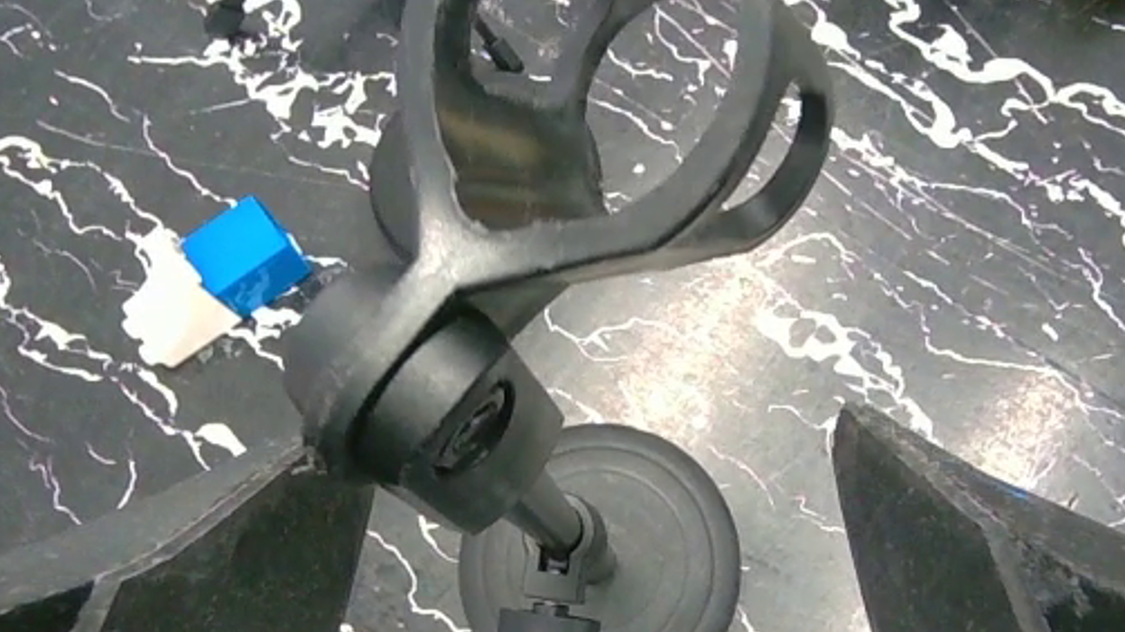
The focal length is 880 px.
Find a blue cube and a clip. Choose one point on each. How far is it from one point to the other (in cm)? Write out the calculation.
Blue cube: at (245, 254), depth ~ 38.2 cm
Clip: at (599, 444), depth ~ 38.1 cm
Gap across the image ~ 17.5 cm
Depth gap = 38.2 - 38.1 = 0.1 cm
Distance = sqrt(gap across the image**2 + depth gap**2) = sqrt(17.5**2 + 0.1**2) = 17.5 cm
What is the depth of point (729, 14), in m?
0.45
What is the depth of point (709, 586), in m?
0.36
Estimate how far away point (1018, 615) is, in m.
0.08
